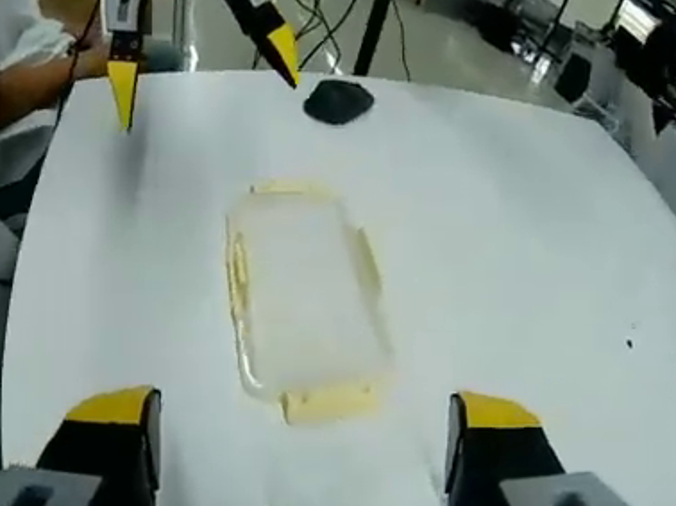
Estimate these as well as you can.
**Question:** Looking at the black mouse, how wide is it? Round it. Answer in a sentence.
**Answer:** Side to side, the width of the black mouse is about 8 centimetres.

